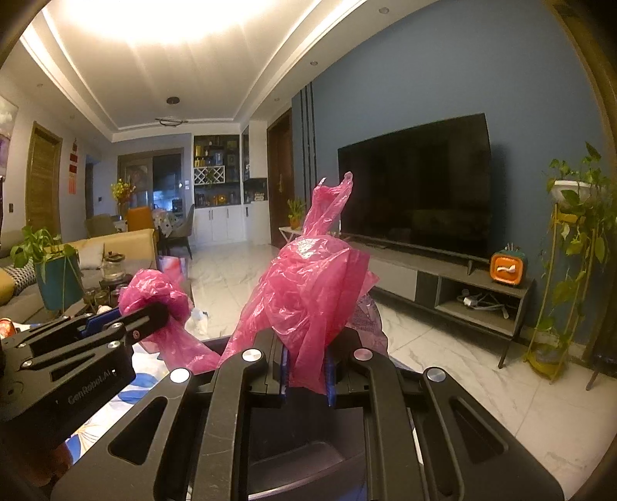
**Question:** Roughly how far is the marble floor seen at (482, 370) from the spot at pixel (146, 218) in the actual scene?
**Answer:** Approx. 11.3ft.

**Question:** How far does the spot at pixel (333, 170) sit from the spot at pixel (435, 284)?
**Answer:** Approx. 5.7ft.

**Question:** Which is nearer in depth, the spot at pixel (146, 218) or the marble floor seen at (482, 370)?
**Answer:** The marble floor seen at (482, 370).

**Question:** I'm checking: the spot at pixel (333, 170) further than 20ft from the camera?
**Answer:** Nope.

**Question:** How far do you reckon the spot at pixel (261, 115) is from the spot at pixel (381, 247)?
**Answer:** Approx. 11.0ft.

